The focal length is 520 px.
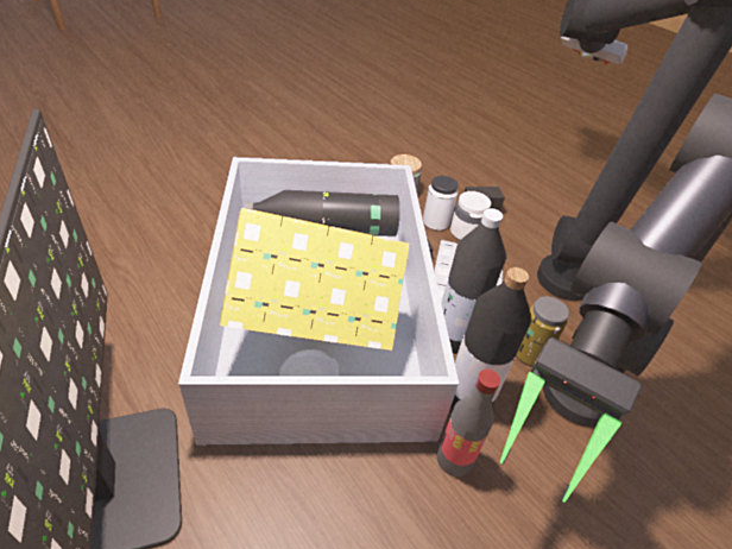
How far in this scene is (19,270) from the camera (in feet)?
1.640

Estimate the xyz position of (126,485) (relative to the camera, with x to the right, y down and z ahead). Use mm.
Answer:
(-357, 314, 770)

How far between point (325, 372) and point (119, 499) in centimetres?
37.5

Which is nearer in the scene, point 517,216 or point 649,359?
point 649,359

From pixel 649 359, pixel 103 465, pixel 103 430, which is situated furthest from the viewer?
pixel 103 430

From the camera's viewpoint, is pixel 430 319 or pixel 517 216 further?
pixel 517 216

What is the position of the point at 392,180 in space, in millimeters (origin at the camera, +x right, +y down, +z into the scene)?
(63, -221, 1203)

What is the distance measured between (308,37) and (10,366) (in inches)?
81.38

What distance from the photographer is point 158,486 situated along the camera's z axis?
0.773m

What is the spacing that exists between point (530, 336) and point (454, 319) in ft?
0.492

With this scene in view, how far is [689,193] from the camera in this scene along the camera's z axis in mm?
626

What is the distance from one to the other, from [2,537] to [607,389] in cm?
58.8

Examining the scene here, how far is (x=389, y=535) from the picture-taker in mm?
759

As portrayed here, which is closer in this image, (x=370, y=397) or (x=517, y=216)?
(x=370, y=397)

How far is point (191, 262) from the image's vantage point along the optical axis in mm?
1144

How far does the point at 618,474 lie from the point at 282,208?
76.7 centimetres

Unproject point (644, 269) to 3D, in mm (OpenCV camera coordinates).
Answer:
(333, -7, 613)

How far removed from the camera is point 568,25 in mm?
1083

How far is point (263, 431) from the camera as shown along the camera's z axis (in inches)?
32.33

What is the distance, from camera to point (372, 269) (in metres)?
0.857

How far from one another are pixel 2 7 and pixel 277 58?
118.3cm

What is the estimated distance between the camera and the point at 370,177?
1195 millimetres

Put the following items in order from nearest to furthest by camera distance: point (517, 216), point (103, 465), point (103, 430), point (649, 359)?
point (103, 465)
point (649, 359)
point (103, 430)
point (517, 216)
